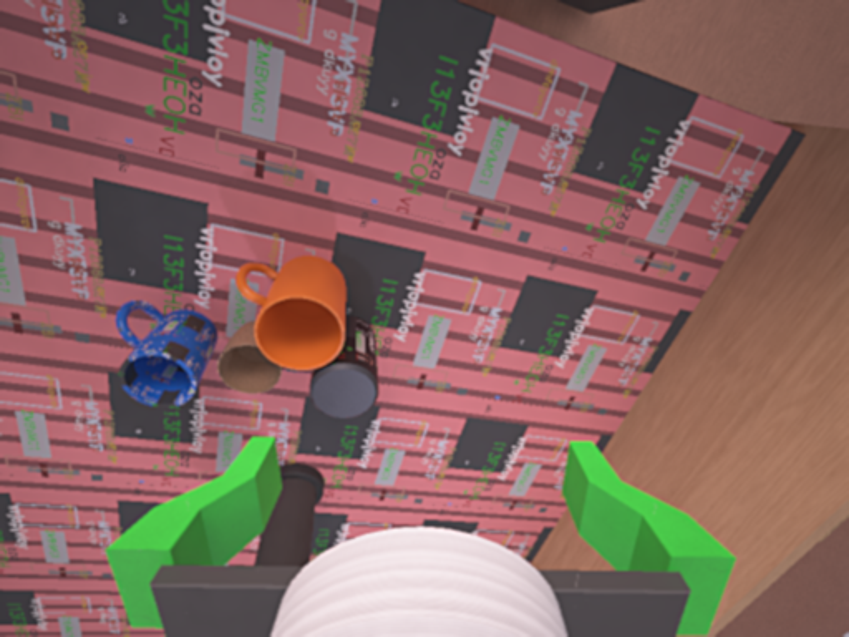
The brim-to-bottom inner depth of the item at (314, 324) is 103 mm.
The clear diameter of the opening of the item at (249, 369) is 66 mm.
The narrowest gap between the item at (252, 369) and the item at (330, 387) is 34 mm.
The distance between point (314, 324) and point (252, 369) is 101 mm.
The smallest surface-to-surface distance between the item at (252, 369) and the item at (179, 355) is 13 mm.
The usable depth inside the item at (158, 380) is 91 mm.
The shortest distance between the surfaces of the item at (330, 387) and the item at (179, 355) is 115 mm.
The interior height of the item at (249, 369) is 55 mm.
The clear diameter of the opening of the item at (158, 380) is 62 mm.
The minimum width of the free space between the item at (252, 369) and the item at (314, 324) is 22 mm.
